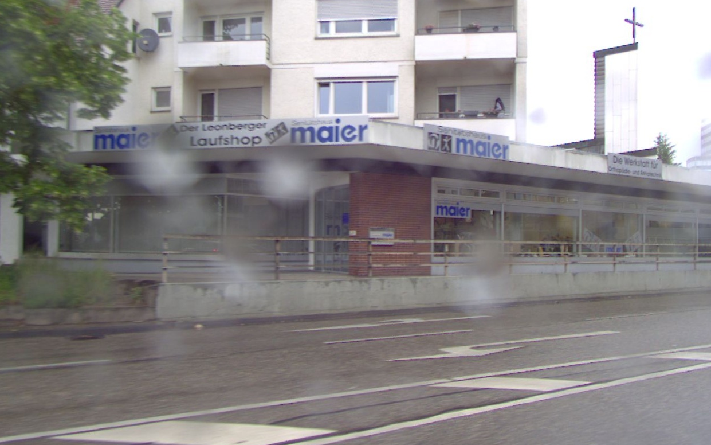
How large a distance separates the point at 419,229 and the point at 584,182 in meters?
7.54

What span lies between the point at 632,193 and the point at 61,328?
782 inches

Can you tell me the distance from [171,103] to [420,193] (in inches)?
399

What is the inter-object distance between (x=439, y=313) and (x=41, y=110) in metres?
8.74

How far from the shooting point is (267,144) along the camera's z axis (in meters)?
14.1

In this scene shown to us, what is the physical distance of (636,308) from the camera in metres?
12.7

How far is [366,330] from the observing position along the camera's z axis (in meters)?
12.8

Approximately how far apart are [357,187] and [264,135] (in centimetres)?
284

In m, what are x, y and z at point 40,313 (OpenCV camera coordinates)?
(-5.47, 1.51, 9.51)

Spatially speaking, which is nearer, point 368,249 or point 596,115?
point 368,249

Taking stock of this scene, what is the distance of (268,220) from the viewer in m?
16.8

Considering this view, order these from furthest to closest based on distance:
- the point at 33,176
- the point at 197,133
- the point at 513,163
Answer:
1. the point at 513,163
2. the point at 197,133
3. the point at 33,176

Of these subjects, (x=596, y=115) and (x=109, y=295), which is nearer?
(x=109, y=295)

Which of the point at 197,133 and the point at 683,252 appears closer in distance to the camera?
the point at 197,133

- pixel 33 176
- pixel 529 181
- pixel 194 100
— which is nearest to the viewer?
pixel 33 176

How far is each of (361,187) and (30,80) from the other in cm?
796

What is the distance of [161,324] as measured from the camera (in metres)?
10.0

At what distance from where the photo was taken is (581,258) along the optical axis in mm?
20221

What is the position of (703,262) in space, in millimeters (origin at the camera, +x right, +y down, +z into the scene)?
(14686, 1623, 24633)

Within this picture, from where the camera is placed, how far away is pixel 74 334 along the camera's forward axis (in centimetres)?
928

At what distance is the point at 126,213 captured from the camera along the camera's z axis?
54.0 feet

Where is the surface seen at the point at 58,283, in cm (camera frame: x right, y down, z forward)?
(-571, 113, 1055)

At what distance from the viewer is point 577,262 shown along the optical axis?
791 inches
